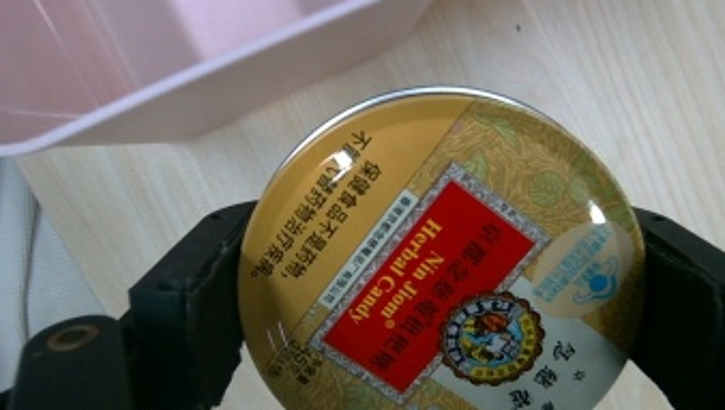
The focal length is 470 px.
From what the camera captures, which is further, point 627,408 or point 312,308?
point 627,408

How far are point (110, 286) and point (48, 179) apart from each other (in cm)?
6.1

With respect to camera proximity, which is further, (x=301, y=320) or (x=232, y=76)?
(x=232, y=76)

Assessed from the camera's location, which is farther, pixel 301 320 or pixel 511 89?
pixel 511 89

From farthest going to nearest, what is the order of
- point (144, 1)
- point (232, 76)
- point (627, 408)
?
1. point (627, 408)
2. point (144, 1)
3. point (232, 76)

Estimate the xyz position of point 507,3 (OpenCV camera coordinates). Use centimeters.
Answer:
(7.6, -10.6, 23.9)

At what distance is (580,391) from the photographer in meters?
0.072

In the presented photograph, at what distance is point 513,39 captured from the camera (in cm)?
24.1

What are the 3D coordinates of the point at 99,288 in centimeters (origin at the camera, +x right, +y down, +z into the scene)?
(-13.4, 4.3, 24.6)

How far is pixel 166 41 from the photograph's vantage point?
9.16 inches

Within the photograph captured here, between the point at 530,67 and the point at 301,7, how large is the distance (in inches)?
4.87

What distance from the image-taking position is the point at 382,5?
4.93 inches

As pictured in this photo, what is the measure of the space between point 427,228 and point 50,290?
1.080 feet

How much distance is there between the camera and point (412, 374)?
72mm

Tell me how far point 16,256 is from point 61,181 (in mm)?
111

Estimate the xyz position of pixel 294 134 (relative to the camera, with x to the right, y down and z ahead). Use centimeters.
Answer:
(-3.4, -3.7, 24.2)

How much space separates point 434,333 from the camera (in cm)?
7.0

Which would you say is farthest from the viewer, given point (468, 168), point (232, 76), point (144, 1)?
point (144, 1)

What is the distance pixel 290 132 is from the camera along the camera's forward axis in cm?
24.2

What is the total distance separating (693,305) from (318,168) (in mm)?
57

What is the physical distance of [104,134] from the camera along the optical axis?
0.139 meters

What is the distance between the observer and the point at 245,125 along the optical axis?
0.788ft
